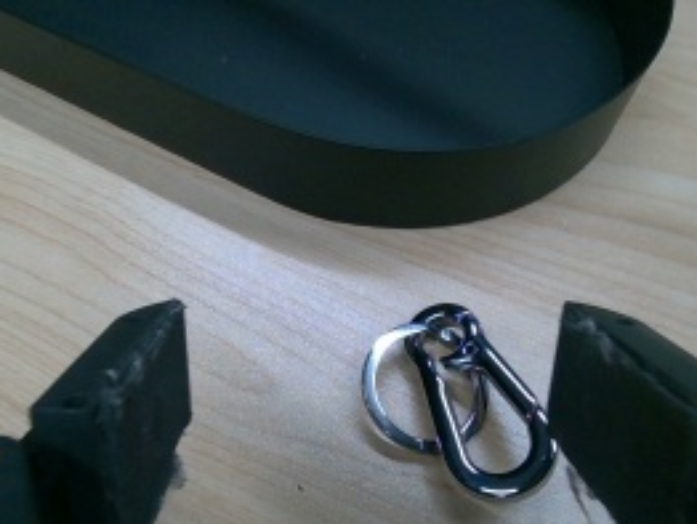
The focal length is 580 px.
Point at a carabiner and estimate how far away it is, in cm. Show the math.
Pixel: (474, 357)
Edges: (450, 303), (515, 498)
Apparent size = sqrt((515 - 450)**2 + (498 - 303)**2) = 206 px
Physical size ~ 4.7 cm
Distance from the camera = focal length * physical size / apparent size = 580 * 4.7 / 206 = 13.2 cm
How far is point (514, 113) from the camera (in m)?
0.18
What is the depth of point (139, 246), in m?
0.16
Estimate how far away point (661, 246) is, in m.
0.16
